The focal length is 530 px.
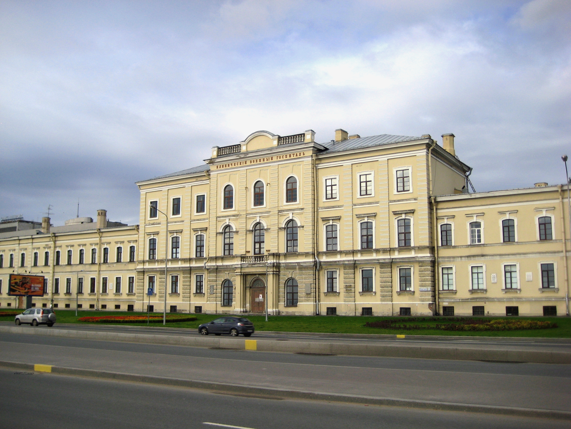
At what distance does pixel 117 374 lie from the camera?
13828mm

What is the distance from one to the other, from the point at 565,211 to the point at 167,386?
1441 inches

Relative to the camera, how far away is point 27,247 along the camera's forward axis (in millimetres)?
77750

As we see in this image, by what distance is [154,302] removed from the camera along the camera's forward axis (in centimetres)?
5934

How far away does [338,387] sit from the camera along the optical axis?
12141 millimetres

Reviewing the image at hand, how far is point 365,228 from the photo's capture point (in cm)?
4809

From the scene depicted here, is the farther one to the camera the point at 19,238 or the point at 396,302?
the point at 19,238

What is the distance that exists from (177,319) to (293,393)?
34333 millimetres

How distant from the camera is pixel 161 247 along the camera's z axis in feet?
198

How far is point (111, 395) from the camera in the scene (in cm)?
1181

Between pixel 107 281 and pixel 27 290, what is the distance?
11.3 metres

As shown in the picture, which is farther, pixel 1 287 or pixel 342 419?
pixel 1 287

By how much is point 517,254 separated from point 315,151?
66.6 feet

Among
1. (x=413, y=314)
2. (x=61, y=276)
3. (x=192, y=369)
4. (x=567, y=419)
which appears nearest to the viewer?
(x=567, y=419)

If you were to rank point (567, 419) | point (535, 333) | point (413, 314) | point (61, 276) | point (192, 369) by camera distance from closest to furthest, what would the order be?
1. point (567, 419)
2. point (192, 369)
3. point (535, 333)
4. point (413, 314)
5. point (61, 276)

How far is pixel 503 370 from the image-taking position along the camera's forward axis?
48.8ft

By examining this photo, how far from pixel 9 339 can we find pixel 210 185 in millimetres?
33156

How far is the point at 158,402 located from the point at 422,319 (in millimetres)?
30955

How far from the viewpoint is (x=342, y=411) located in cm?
1028

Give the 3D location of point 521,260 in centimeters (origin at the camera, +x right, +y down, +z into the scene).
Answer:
(1863, 365, 4156)

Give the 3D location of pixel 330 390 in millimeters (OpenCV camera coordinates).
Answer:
(1001, 3935, 11781)

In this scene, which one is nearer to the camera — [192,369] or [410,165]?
[192,369]

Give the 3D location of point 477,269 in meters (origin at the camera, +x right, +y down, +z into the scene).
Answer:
(15.81, 4.48, 43.22)
